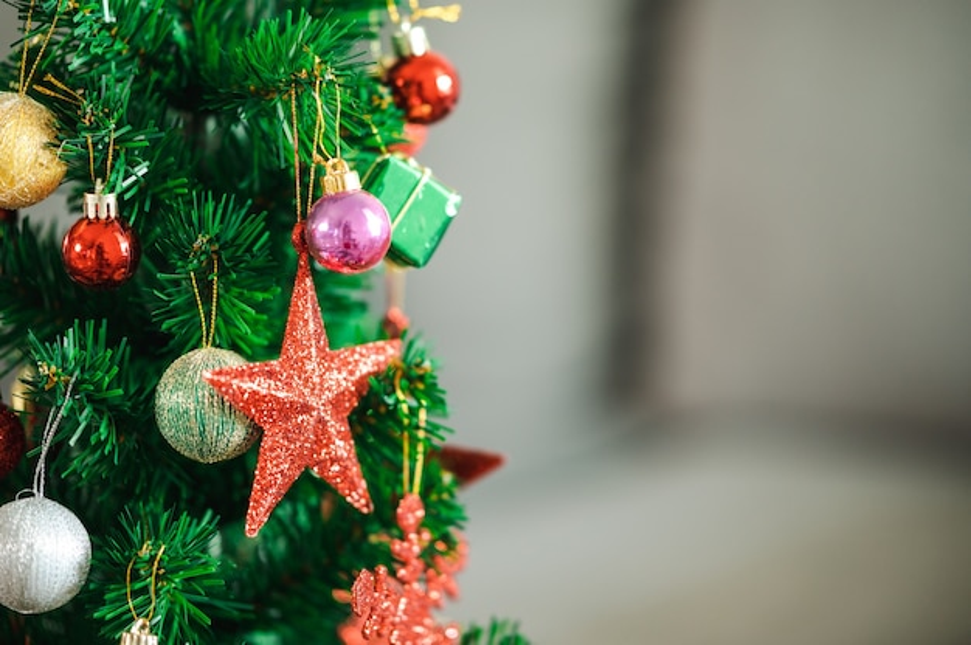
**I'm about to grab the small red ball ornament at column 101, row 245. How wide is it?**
2.8 centimeters

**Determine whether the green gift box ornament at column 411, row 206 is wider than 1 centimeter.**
Yes

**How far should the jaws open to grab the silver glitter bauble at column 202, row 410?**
3.9 centimeters

